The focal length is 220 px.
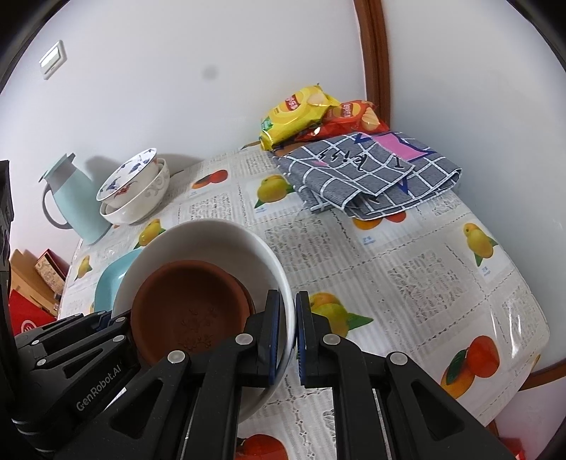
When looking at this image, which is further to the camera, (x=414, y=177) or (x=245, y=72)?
(x=245, y=72)

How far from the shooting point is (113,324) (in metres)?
0.095

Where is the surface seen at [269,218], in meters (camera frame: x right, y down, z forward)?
(-0.027, -0.036, 0.331)

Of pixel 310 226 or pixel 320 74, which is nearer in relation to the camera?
pixel 310 226

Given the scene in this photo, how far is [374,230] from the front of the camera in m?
0.277

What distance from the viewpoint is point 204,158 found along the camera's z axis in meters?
0.526

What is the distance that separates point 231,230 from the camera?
12.7 centimetres

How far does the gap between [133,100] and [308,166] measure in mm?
468

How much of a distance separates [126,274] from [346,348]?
140 millimetres

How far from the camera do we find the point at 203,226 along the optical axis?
13.2 centimetres

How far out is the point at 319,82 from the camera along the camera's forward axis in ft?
1.529

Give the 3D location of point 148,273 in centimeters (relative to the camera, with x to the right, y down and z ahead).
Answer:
(-9.7, 2.2, 12.9)

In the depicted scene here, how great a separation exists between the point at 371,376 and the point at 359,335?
6.02 inches

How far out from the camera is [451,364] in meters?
0.151

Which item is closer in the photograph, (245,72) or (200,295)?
(200,295)

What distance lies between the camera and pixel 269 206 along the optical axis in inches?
13.68

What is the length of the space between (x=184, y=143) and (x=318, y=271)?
1.555 ft
